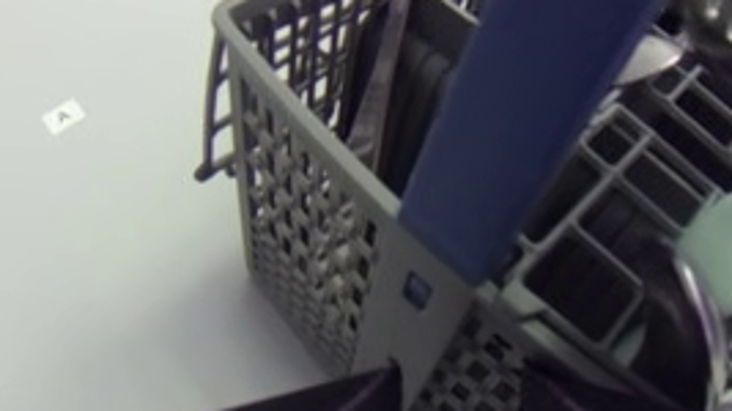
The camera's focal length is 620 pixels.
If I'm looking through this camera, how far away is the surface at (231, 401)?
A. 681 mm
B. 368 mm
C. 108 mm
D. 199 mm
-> D. 199 mm
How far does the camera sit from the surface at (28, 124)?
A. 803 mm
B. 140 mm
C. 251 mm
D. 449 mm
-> C. 251 mm
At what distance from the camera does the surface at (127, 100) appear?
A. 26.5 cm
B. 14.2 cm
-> A. 26.5 cm
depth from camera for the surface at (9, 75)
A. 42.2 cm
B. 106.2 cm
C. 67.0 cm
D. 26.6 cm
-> D. 26.6 cm
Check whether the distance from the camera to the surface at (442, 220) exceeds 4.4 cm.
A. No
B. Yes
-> B. Yes
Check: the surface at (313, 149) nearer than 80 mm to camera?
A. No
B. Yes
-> A. No
